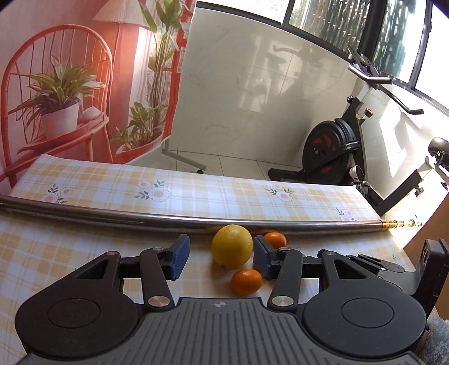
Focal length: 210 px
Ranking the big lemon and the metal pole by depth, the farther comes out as the metal pole.
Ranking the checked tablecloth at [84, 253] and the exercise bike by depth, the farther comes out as the exercise bike.
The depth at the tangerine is 24.2 cm.
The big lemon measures 5.5 cm across.
